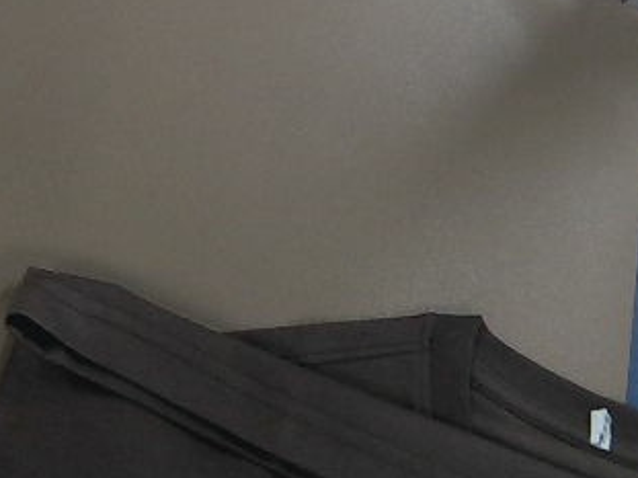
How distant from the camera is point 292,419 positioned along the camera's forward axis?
1.150 ft

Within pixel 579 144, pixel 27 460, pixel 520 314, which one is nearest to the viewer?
pixel 27 460

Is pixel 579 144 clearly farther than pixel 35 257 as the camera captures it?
Yes

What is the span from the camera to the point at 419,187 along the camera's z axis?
398mm

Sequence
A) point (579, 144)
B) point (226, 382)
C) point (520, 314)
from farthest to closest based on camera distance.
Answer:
point (579, 144)
point (520, 314)
point (226, 382)

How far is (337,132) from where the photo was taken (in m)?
0.39

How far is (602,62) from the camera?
45.0cm

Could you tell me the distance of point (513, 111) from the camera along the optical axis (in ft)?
1.40

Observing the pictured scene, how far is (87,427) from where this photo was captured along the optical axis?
1.075 ft

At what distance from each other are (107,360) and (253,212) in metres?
0.08

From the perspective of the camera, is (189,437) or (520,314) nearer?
(189,437)

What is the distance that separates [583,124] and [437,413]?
0.15 m

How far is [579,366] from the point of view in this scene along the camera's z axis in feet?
1.31

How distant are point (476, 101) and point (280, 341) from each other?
144 millimetres

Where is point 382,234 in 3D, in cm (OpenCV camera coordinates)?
(2.5, -0.2, 38.6)

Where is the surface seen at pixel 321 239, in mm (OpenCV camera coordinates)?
(1, 0, 377)

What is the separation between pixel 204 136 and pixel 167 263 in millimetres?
54

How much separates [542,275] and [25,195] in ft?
0.69

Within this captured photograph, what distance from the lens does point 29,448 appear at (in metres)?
0.32

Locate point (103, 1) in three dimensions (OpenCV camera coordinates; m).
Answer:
(-0.086, -0.095, 0.373)

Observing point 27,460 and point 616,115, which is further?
point 616,115

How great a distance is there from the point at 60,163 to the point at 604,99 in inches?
9.81

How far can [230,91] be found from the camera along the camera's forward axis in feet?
1.25
